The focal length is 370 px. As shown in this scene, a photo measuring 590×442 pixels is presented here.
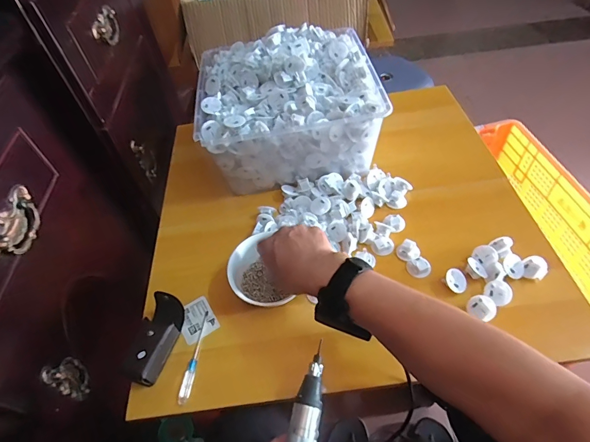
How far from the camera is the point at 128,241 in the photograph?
61.4 centimetres

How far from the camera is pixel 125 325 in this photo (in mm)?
593

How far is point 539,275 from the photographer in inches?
19.60

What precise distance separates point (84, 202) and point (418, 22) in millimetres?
2481

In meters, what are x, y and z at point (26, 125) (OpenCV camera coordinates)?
(-0.306, -0.108, 0.426)

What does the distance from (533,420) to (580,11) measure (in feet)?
7.053

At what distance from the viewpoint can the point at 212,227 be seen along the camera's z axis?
0.641m

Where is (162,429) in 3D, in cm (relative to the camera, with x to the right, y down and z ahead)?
(-24.0, 37.9, 67.7)

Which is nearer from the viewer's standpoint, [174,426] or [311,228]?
[311,228]

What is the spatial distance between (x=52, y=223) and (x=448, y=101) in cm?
72.3

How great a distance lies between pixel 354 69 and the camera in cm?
63.2

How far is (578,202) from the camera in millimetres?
833

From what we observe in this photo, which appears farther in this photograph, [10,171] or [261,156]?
[261,156]

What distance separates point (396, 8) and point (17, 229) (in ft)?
8.789

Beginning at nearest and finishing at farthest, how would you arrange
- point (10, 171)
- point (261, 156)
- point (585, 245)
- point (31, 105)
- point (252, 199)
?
1. point (10, 171)
2. point (31, 105)
3. point (261, 156)
4. point (252, 199)
5. point (585, 245)

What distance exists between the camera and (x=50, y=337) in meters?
0.454

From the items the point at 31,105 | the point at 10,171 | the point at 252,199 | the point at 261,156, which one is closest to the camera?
the point at 10,171

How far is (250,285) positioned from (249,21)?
1.929 ft

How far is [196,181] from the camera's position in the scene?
0.698m

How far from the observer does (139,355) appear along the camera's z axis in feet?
1.542

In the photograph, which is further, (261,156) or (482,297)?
(261,156)

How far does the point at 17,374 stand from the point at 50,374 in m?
0.040

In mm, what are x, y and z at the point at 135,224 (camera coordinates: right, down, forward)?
(-270, 7, 632)
